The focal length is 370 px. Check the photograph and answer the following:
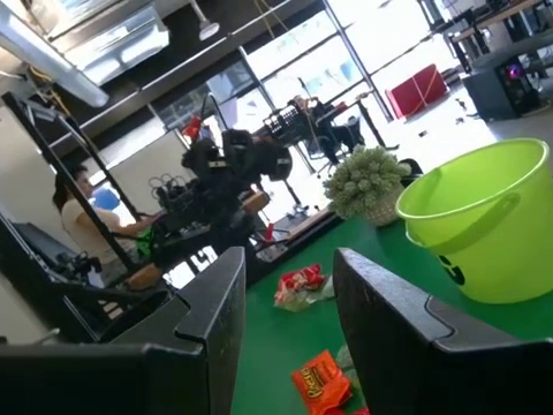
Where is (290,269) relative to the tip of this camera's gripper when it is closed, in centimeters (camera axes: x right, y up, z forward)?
(2.2, -10.5, 64.2)

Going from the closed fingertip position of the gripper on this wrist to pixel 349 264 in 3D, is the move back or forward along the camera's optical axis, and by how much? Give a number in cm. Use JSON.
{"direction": "back", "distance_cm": 1.8}

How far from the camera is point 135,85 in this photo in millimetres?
4227

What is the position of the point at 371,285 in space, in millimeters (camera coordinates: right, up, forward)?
(20, -17, 81)

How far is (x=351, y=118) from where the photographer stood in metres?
4.09

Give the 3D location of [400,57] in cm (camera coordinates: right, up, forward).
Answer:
(140.4, 171.0, 429.0)

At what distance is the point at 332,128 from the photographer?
13.175 feet

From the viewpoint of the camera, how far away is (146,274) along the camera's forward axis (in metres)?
1.82

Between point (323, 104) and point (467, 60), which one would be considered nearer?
point (467, 60)

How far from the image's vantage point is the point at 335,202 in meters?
0.67

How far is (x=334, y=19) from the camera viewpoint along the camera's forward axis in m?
4.27

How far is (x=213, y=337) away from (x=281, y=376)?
0.43 m

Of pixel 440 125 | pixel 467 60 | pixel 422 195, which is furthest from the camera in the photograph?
pixel 440 125

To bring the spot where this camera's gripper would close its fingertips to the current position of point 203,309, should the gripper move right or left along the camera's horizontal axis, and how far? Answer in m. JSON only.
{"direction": "left", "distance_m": 0.020}

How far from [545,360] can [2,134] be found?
461.0 cm

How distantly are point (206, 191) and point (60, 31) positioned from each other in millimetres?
3231

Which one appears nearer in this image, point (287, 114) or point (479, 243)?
point (479, 243)

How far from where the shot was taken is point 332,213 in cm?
88.0

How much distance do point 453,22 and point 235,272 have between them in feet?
13.95

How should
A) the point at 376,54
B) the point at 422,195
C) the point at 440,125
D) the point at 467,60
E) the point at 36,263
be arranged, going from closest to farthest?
the point at 422,195, the point at 36,263, the point at 467,60, the point at 440,125, the point at 376,54

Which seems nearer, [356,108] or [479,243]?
[479,243]

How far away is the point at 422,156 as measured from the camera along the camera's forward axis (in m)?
3.43

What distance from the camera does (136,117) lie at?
4279 millimetres

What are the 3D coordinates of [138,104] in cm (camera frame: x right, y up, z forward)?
(-159.3, 119.1, 425.7)

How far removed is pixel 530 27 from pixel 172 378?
152.22 inches

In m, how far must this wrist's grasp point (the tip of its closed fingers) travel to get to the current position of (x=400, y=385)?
0.05

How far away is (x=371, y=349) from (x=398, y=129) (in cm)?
446.6
